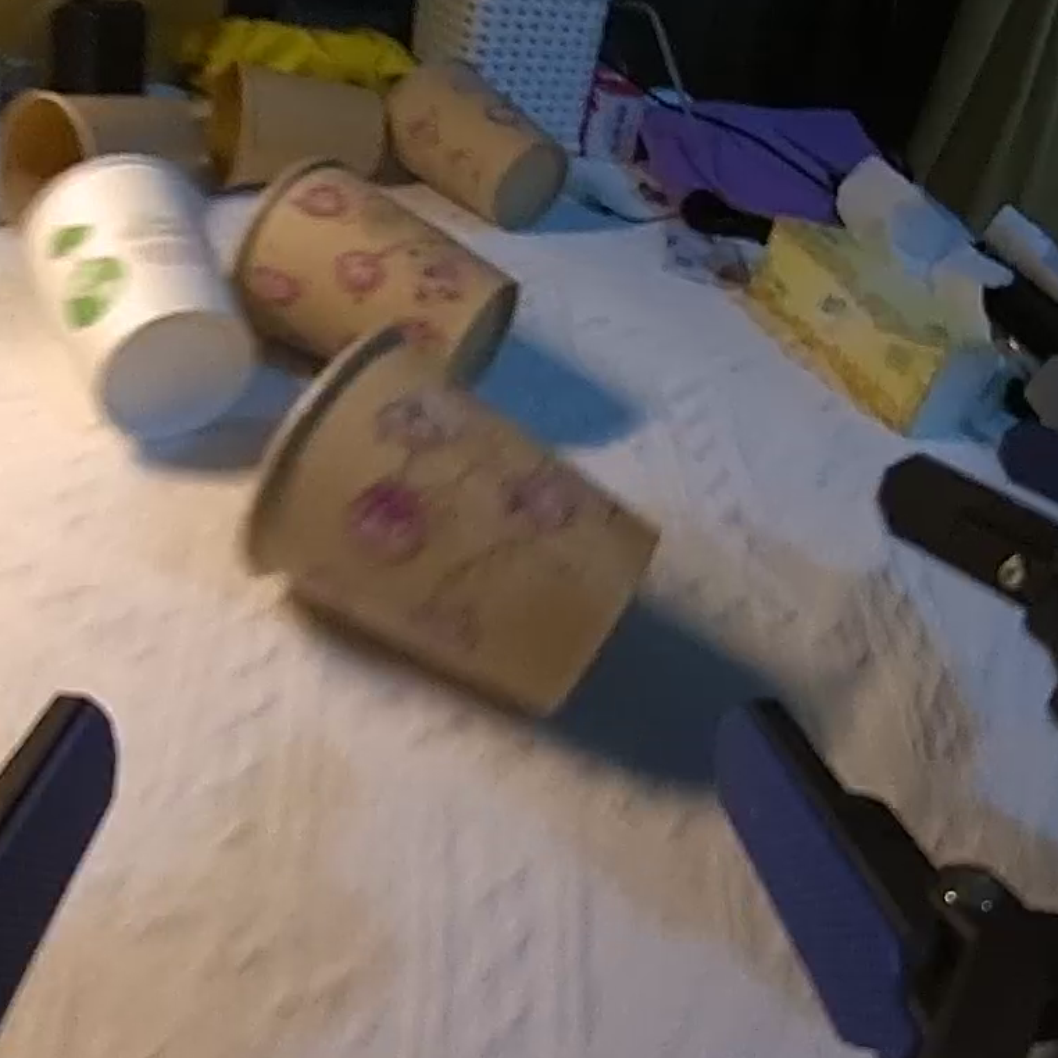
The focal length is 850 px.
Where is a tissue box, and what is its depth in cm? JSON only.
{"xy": [828, 297], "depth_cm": 35.0}
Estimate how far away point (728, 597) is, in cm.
24.9
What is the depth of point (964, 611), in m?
0.257
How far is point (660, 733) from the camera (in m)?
0.210
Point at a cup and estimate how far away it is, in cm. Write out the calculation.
Location: (411, 510)
Edges: (286, 422), (601, 646)
Apparent size = √((601 - 286)² + (646 - 422)²) = 387 px
True size ≈ 8.4 cm
Depth = focal length · true size / apparent size = 850 · 8.4 / 387 = 18.4 cm
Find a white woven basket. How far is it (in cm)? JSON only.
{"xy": [526, 34], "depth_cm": 45.4}
